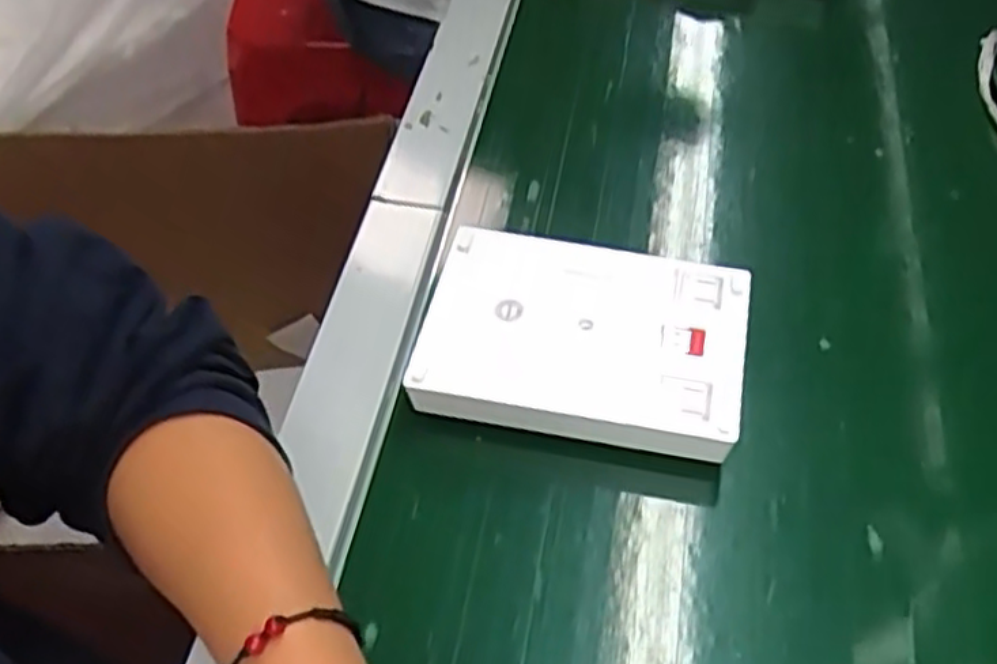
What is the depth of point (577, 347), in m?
0.391
